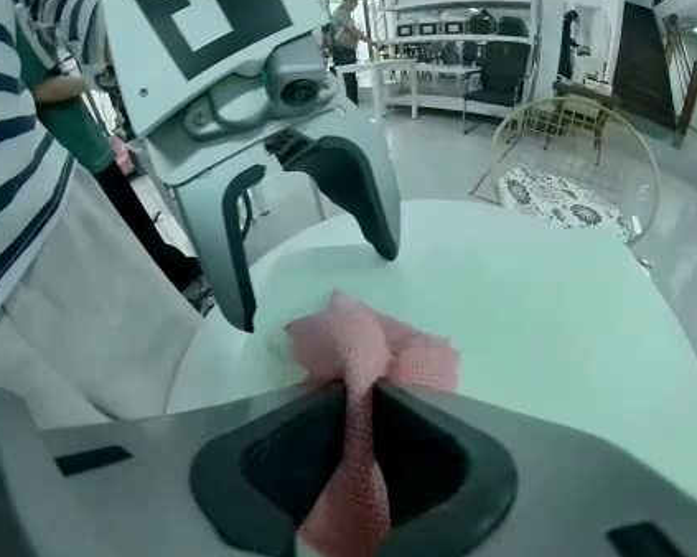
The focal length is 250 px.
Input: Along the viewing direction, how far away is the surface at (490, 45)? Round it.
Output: 167cm.
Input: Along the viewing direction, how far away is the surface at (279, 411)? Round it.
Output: 8cm.
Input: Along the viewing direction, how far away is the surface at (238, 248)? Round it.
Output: 12cm.
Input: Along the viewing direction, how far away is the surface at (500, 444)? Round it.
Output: 5cm.
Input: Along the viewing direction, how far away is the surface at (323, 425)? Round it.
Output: 9cm.
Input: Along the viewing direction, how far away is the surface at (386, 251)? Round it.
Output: 17cm.
